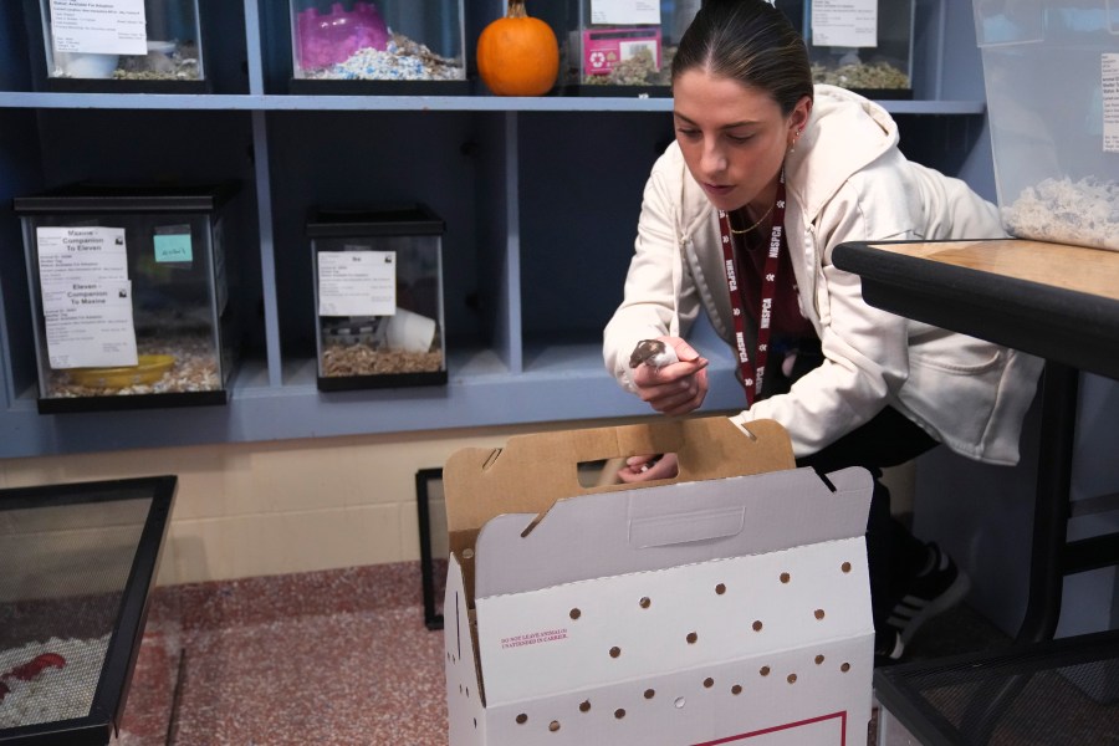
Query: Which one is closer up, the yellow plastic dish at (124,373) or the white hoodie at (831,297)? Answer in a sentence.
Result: Of the yellow plastic dish at (124,373) and the white hoodie at (831,297), the lower depth value goes to the white hoodie.
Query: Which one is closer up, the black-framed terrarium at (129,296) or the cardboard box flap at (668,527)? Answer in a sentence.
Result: Of the black-framed terrarium at (129,296) and the cardboard box flap at (668,527), the lower depth value goes to the cardboard box flap.
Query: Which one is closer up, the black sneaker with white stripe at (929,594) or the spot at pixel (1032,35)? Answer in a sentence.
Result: Of the black sneaker with white stripe at (929,594) and the spot at pixel (1032,35), the lower depth value goes to the spot at pixel (1032,35).
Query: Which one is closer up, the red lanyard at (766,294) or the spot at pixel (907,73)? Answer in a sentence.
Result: Of the red lanyard at (766,294) and the spot at pixel (907,73), the lower depth value goes to the red lanyard at (766,294).
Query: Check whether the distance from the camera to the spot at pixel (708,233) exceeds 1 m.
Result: yep
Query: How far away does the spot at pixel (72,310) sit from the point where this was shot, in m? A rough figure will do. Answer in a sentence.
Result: Measured from the camera, the spot at pixel (72,310) is 2.81 m away.
